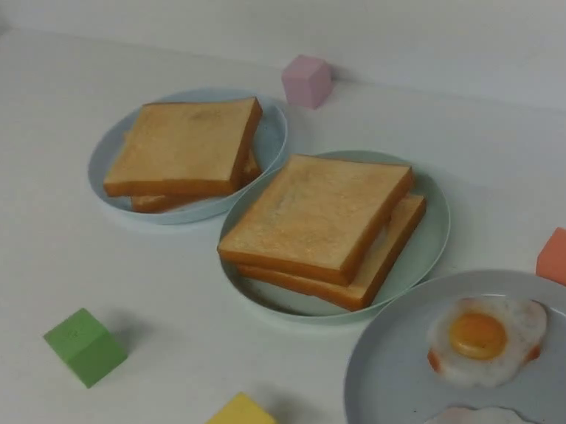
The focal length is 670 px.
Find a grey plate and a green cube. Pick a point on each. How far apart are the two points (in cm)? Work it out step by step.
Grey plate: at (397, 393), depth: about 44.2 cm
Green cube: at (83, 343), depth: about 46.3 cm
Difference across the image: about 21.8 cm
Depth difference = 46.3 - 44.2 = 2.1 cm
Distance = sqrt(difference across the image^2 + depth difference^2) = sqrt(21.8^2 + 2.1^2) = 21.9 cm
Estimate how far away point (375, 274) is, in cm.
49.2
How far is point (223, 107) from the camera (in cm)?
63.2
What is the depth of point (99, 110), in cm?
72.6
